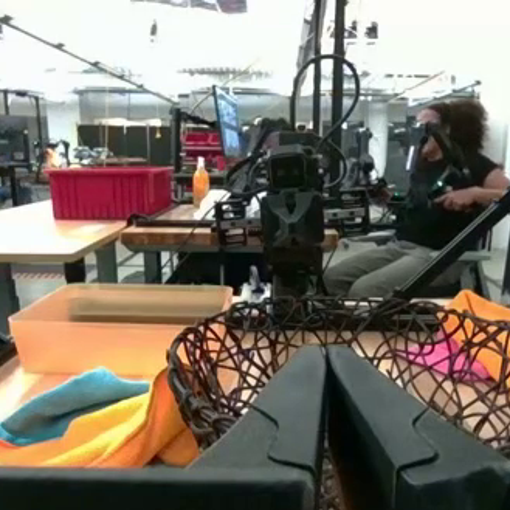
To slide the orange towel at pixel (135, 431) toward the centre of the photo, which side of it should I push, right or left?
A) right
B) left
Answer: B) left
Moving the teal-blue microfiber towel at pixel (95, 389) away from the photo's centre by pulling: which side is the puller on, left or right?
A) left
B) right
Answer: A) left
